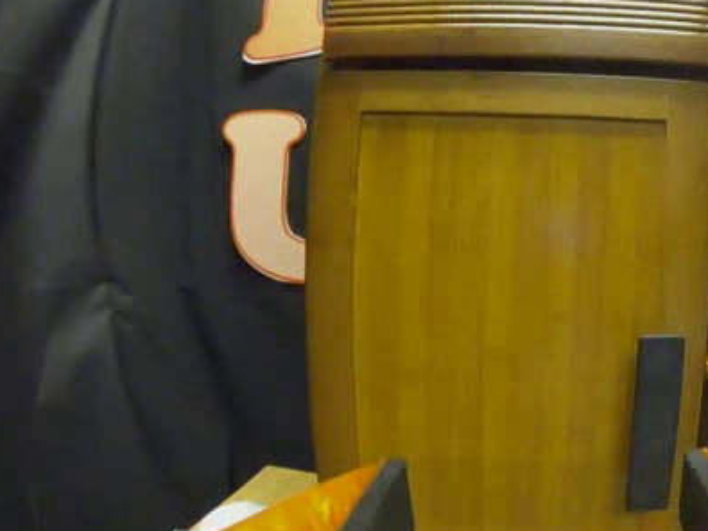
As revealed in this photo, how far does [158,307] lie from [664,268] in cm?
95.6

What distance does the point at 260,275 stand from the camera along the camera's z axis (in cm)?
105.7

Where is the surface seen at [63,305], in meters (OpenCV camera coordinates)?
(-0.543, 0.096, 0.960)

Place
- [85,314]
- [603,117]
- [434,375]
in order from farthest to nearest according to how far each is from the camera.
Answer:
[85,314]
[434,375]
[603,117]

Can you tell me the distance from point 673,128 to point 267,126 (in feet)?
2.588

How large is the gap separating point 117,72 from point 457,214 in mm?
955

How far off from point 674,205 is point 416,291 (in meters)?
0.196

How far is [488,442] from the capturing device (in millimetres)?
407

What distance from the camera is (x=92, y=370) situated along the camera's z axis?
990 millimetres

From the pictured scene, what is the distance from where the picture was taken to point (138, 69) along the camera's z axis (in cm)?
106.2

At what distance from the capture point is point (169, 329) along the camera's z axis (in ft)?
3.606

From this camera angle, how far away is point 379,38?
389 millimetres

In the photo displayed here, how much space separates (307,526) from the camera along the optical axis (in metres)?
0.122

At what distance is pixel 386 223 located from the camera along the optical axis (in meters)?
0.408

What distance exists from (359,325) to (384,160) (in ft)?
0.449

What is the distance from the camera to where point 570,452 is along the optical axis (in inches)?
15.33

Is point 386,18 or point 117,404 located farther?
point 117,404

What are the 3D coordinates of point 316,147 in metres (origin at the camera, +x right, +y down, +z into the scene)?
(-0.030, -0.097, 0.418)

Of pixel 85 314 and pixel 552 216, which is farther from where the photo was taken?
pixel 85 314

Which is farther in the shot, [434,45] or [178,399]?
[178,399]

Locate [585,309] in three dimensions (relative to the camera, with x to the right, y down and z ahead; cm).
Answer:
(15.9, 3.7, 37.5)

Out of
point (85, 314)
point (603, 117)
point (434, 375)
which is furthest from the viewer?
point (85, 314)

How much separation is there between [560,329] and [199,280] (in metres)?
0.850
